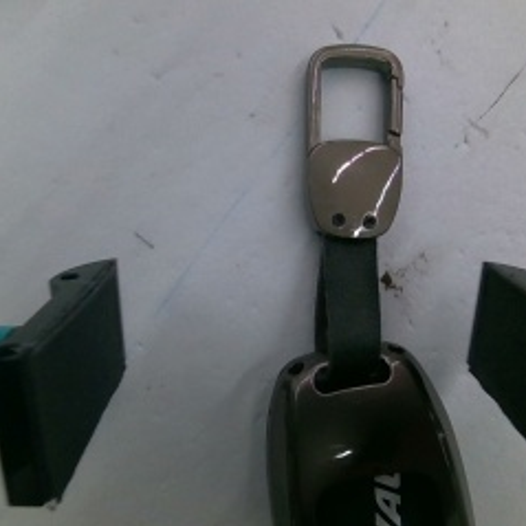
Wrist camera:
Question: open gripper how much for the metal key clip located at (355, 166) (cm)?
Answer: It measures about 2.1 cm.

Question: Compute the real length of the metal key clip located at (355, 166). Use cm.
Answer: Estimated 4.2 cm.

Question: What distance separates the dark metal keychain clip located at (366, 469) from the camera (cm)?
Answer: Somewhere near 9.3 cm.

